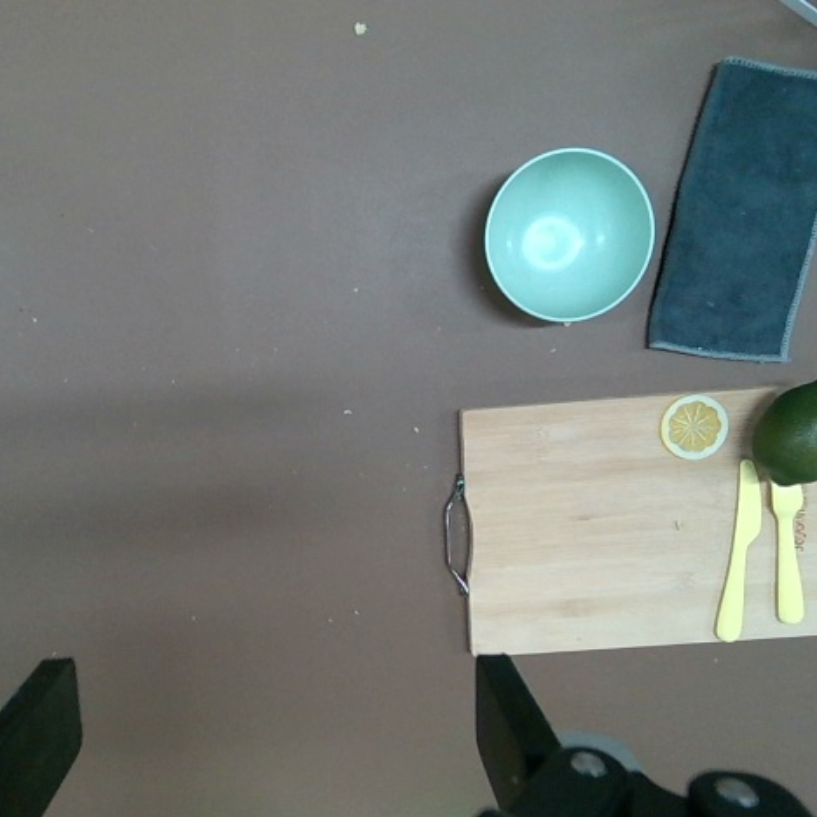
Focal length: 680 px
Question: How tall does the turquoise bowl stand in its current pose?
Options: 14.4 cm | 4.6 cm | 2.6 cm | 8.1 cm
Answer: 4.6 cm

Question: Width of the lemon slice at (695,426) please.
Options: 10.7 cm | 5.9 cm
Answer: 5.9 cm

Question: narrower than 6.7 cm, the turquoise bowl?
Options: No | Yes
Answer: No

